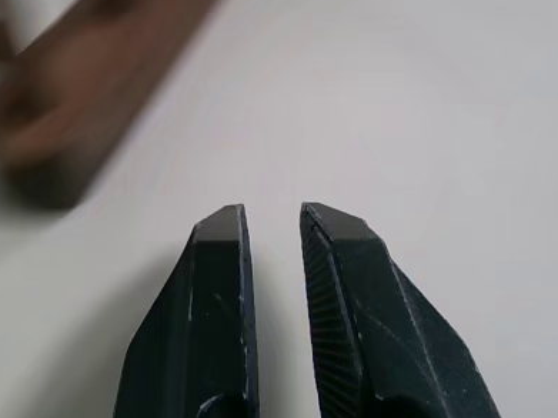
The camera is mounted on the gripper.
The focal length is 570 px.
### Measure how far point (87, 214) and point (448, 355) are from each other. Report lengths in cm.
8.0 centimeters.

### What's the 3D distance point (457, 373) to point (46, 333)? Report lengths in cm.
7.2 centimeters.

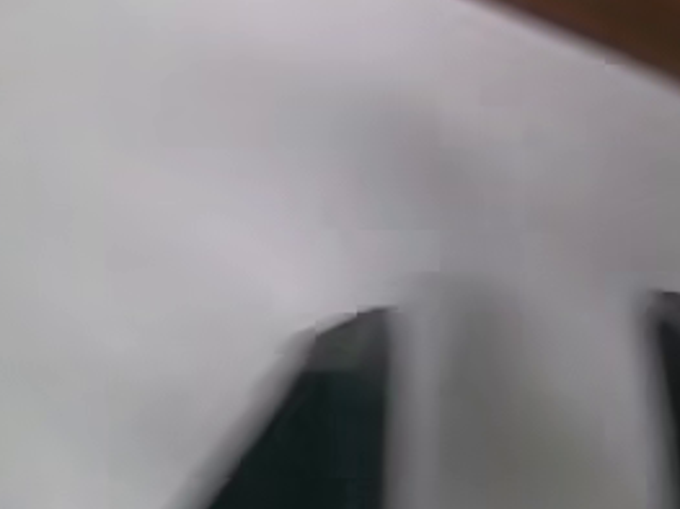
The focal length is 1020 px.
### Measure how far point (422, 37) and point (562, 24) are from each other. Report lengths in cm.
2.1 centimeters.

### What's the 3D distance point (642, 187) to point (148, 282)? Report lengths in cm.
6.9 centimeters.

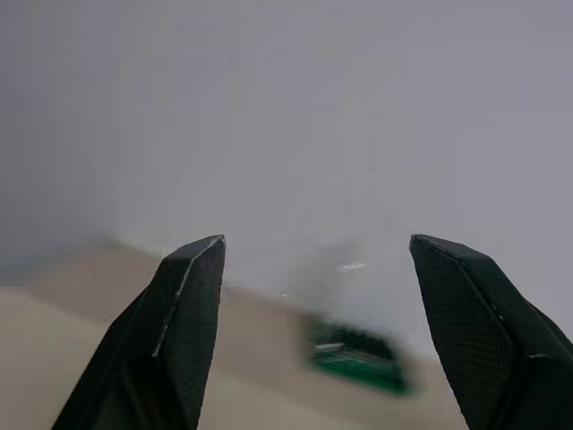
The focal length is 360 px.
### Measure how far point (160, 269) and point (549, 335) are from each other. Report lengths in cm.
7.3 centimeters.

### What's the 3D distance point (431, 270) to point (415, 241)? Report lengths in cm.
1.1 centimeters.

